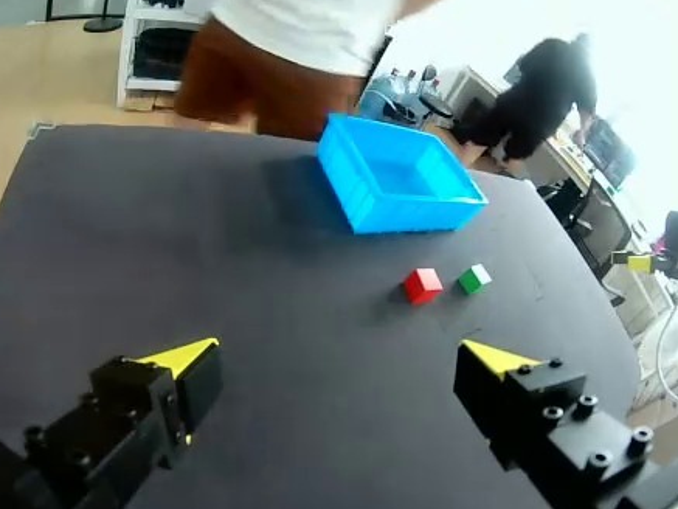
Does the spot at pixel (483, 464) appear closer to the camera than the spot at pixel (177, 410) in this picture?
Options: Yes | No
Answer: No
Measure the spot at pixel (467, 83) to the red cube @ (424, 286), straight line.
Options: 278.9 centimetres | 1371.1 centimetres | 474.3 centimetres | 806.4 centimetres
Answer: 278.9 centimetres
Please compute the straight-line distance between the spot at pixel (194, 457) and the spot at pixel (190, 233).
Options: 6.2 centimetres | 11.5 centimetres | 3.4 centimetres | 21.3 centimetres
Answer: 21.3 centimetres
Could you estimate how far the red cube @ (424, 286) is from the camera?
Options: 89.0 centimetres | 36.1 centimetres | 23.0 centimetres | 56.7 centimetres
Answer: 36.1 centimetres
how about the spot at pixel (202, 337), is it farther than 10 centimetres from the camera
Options: No | Yes
Answer: Yes
Depth difference? the spot at pixel (190, 233) vs. the spot at pixel (194, 457).
Options: 11.6 centimetres | 18.2 centimetres | 28.7 centimetres
Answer: 11.6 centimetres
is the spot at pixel (467, 83) behind the spot at pixel (205, 394) depth-wise
Options: No | Yes
Answer: Yes
Kindly provide the distance between the spot at pixel (483, 464) and the spot at pixel (177, 410).
Options: 71.0 centimetres | 15.8 centimetres | 33.5 centimetres
Answer: 33.5 centimetres
